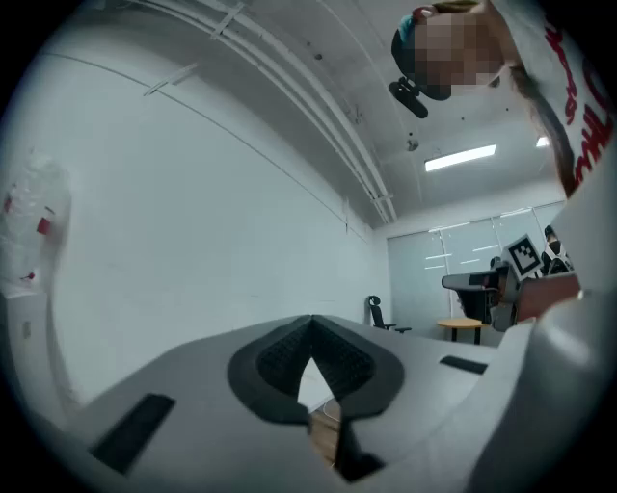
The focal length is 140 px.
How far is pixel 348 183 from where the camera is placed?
2.201m

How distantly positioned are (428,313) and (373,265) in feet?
4.238

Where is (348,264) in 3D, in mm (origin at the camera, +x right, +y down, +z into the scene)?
(485, 224, 1735)

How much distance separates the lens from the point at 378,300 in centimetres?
189.2

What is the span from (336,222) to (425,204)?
6.866 ft

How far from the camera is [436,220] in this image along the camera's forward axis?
2.150m

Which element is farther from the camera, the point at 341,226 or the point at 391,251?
the point at 391,251

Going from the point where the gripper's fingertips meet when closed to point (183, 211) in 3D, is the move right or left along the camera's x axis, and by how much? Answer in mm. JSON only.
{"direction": "left", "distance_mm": 582}

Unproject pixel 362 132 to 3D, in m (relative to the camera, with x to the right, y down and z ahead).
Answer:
(0.654, -1.376, 1.437)

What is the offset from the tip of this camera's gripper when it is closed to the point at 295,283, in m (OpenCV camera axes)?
(-0.103, 0.217, 0.913)

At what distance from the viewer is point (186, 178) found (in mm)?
551

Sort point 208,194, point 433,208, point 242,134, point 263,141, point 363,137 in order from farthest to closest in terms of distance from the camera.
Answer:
point 433,208 > point 363,137 > point 263,141 > point 242,134 > point 208,194

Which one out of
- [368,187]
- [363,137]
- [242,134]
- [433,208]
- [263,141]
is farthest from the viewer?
[433,208]

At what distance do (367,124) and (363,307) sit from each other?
104.88 inches

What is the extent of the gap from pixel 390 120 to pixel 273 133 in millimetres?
1719

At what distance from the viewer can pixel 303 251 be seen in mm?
1142

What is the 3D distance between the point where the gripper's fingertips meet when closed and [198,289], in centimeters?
68.2

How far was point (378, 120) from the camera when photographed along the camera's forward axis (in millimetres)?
1558

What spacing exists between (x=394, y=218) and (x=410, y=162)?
3.513ft

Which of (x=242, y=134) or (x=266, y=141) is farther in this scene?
(x=266, y=141)

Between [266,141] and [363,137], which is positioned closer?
[266,141]

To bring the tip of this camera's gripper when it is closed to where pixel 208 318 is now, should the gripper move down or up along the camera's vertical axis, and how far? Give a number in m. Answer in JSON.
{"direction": "down", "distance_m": 0.281}

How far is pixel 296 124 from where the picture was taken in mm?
1371

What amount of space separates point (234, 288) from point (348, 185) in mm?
2169

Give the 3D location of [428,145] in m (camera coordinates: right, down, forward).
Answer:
(1.871, -1.571, 1.622)

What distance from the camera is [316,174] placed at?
149.8 cm

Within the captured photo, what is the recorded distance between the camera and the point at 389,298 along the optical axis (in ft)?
7.584
